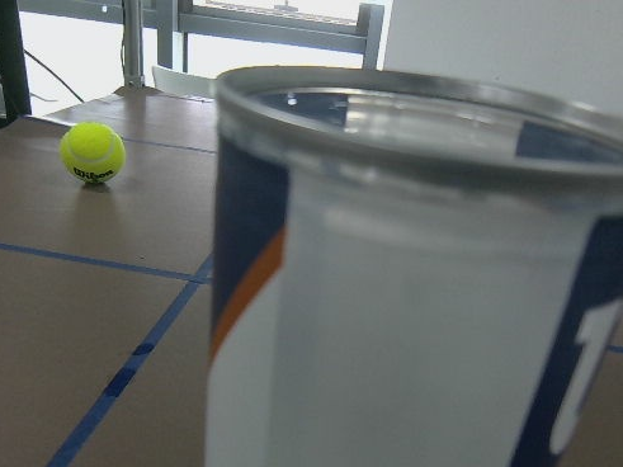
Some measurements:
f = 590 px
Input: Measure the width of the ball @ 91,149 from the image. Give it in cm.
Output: 6.5 centimeters
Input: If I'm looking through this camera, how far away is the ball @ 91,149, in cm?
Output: 64.4 centimeters
